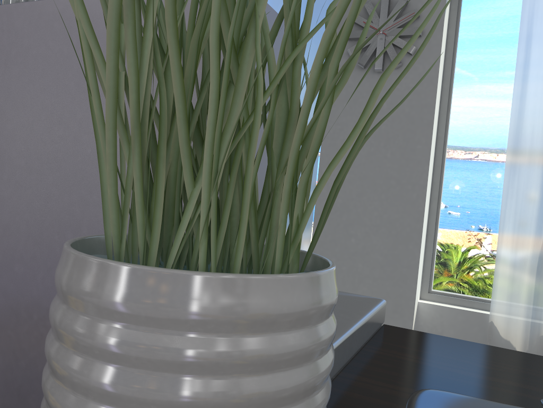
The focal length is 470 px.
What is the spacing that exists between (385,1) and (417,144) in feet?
3.22

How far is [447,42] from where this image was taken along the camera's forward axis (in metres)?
3.25

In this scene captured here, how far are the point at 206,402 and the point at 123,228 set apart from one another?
9cm

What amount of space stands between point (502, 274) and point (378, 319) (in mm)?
2267

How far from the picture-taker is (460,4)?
127 inches

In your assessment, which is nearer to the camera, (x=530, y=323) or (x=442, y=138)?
(x=530, y=323)

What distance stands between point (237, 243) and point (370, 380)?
24.8 inches

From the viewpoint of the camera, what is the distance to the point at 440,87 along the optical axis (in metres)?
3.19

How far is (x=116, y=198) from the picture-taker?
0.71ft

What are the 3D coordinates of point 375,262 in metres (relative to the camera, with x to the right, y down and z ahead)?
(0.70, 0.39, 3.18)

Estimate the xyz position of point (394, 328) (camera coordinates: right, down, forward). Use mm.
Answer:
(282, 285, 1077)

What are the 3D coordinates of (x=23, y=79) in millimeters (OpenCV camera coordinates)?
(-246, -123, 466)

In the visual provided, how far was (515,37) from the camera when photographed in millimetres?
3104

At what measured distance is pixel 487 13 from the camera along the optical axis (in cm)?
318

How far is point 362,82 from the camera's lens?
10.6 feet

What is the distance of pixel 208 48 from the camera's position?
0.30 meters

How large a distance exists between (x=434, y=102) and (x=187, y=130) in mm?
3101

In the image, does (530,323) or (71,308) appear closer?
(71,308)

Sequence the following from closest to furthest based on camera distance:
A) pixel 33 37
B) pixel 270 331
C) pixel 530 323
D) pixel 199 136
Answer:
pixel 270 331 < pixel 199 136 < pixel 33 37 < pixel 530 323

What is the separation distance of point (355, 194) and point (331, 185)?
0.61ft

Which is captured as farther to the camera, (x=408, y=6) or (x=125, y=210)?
(x=408, y=6)

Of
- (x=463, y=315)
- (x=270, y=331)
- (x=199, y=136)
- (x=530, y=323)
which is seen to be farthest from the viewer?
(x=463, y=315)

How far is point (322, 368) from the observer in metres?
0.22
